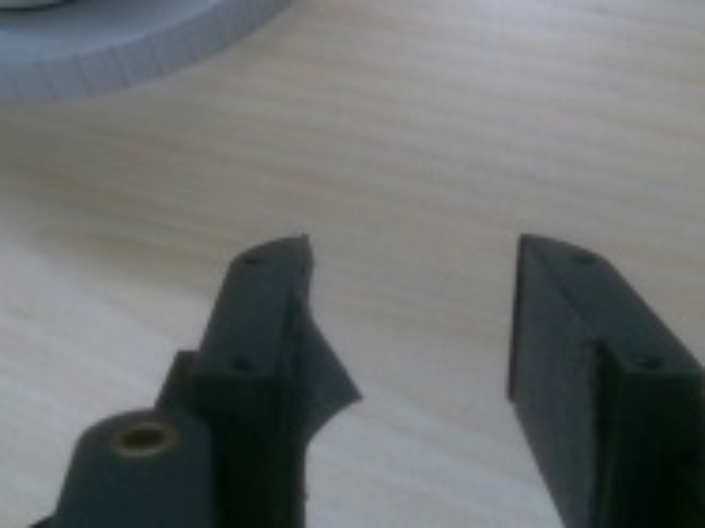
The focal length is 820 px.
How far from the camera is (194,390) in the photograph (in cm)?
7.4

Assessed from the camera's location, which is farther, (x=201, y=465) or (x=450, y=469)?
(x=450, y=469)

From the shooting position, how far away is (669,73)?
21.2 centimetres

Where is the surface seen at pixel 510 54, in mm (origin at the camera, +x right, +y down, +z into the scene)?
(42, -56, 220)

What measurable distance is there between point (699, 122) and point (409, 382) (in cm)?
9.9

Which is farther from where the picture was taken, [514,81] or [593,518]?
[514,81]

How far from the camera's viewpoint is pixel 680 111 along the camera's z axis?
8.04 inches

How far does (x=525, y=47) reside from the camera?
221mm

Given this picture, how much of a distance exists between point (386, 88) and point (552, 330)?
0.14m

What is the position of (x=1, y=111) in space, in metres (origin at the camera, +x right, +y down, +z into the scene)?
(-0.098, -0.043, 0.225)

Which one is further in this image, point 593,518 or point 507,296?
point 507,296

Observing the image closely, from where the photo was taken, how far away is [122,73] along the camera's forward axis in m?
0.22

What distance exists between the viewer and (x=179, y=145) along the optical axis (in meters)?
0.21

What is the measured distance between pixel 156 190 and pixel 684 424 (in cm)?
15.8

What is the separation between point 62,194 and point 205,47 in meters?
0.06

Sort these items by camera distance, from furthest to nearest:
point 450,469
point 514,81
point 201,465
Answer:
point 514,81, point 450,469, point 201,465

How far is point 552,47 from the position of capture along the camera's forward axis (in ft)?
0.72

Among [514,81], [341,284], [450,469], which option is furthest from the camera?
[514,81]

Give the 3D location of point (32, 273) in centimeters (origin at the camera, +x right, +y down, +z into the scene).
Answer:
(-7.7, 0.2, 19.5)

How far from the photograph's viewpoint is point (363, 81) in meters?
0.22

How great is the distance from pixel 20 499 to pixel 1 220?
0.07 m

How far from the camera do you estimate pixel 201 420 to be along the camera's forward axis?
7.2 centimetres

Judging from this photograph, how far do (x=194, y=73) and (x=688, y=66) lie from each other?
0.431 feet
